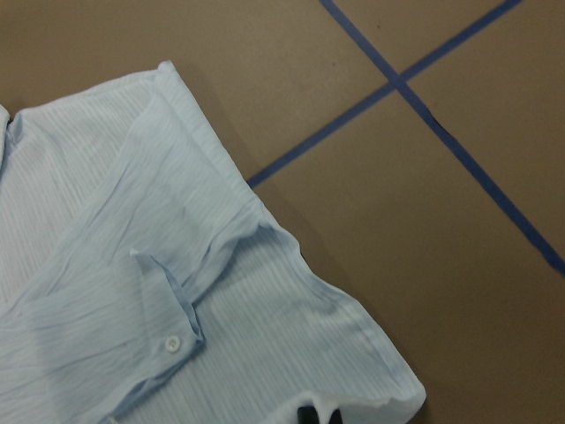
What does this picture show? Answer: A pale, finely striped shirt with a buttoned cuff lies partly folded on a brown surface marked with crossing dark blue lines.
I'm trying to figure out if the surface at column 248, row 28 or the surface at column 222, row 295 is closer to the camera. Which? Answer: The surface at column 222, row 295
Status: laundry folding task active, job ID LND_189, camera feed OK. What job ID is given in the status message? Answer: The job ID is LND_189.
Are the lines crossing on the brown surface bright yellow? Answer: No, the crossing lines are dark blue.
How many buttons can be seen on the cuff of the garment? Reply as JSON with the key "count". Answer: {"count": 1}
